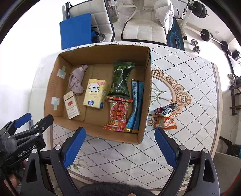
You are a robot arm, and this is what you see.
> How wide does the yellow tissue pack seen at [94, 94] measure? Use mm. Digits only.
71
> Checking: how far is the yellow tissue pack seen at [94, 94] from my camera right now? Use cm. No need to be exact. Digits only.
29
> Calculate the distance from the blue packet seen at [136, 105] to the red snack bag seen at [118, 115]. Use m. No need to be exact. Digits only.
0.06
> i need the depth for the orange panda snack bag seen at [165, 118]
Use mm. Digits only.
247
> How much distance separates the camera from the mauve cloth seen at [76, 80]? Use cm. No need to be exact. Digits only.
31
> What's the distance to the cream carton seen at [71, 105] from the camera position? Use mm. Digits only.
332
